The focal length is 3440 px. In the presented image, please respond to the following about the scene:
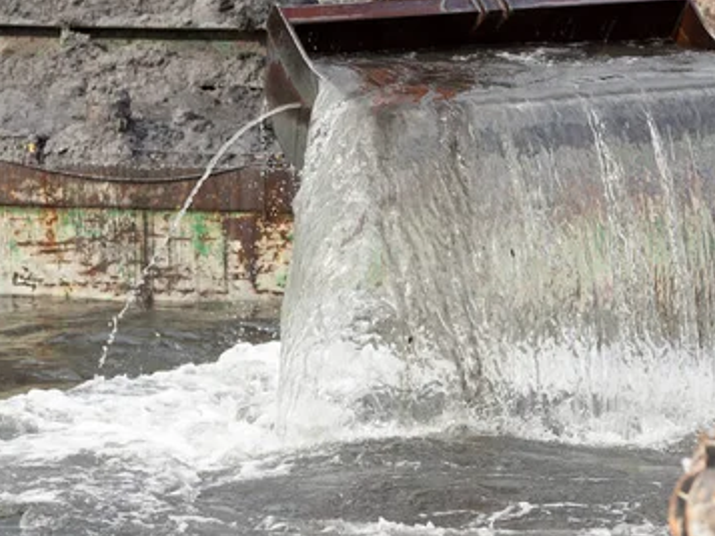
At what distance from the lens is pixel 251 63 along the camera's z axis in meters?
22.6

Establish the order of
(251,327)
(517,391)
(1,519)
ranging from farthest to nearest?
(251,327), (517,391), (1,519)

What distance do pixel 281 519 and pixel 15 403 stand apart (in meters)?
3.39

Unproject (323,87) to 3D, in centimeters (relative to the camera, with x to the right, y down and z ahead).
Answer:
(-16, -87, 1648)

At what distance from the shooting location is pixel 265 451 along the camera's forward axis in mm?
14932

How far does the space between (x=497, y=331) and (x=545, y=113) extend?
1.08 m

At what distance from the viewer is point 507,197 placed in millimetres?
15928

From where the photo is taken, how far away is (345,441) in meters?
15.1

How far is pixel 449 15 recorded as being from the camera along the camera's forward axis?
18031 mm

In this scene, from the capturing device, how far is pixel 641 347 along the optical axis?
1618cm

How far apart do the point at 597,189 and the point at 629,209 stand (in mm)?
189

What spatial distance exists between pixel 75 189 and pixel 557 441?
17.7 feet

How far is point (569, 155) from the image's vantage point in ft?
52.8

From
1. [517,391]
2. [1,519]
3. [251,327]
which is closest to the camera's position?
[1,519]

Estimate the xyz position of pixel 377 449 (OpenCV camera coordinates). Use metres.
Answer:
(0.09, 0.78, 14.82)

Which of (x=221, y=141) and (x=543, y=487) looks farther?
(x=221, y=141)

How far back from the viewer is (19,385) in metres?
17.2

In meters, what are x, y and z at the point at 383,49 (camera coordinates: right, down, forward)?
(0.14, -1.16, 18.19)

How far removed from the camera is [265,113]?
63.3 feet

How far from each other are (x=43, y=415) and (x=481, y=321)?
209cm

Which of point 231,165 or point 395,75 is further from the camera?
point 231,165

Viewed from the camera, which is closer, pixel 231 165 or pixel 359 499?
pixel 359 499

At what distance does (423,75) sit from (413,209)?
5.04 ft
